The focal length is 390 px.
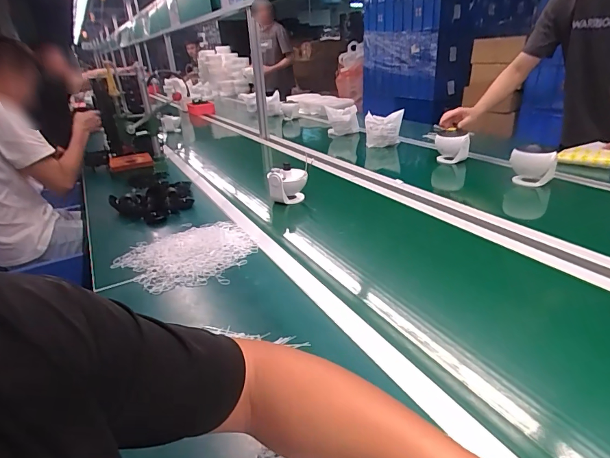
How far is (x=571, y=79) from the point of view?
138.4 cm

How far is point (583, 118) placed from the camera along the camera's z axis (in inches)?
55.02

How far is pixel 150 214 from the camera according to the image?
1.06m

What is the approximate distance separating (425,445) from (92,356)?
23.8 cm

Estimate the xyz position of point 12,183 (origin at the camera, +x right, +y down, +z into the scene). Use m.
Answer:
(-0.947, -0.148, 1.252)

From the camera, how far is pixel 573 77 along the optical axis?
1.37 meters

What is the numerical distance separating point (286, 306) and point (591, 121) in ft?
4.39

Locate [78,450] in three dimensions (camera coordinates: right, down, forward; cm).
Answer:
(-13.9, 13.5, 23.7)

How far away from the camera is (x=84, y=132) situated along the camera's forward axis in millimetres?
1442

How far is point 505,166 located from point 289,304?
1.00m

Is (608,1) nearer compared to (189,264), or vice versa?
(189,264)

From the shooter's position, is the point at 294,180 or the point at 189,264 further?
the point at 294,180

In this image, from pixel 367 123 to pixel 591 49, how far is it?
2.679 feet

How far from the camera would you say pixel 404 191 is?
119.2 centimetres

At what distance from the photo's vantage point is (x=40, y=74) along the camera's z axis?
1.24 meters

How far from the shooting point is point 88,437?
0.808 feet

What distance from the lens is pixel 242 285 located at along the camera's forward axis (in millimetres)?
758

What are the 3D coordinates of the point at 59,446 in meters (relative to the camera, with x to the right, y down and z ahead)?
(-0.141, 0.125, 0.223)

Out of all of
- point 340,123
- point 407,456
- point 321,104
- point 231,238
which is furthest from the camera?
point 321,104

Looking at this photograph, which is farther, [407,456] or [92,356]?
[407,456]

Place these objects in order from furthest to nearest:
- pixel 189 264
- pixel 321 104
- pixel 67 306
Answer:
pixel 321 104, pixel 189 264, pixel 67 306

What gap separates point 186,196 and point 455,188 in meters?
1.00
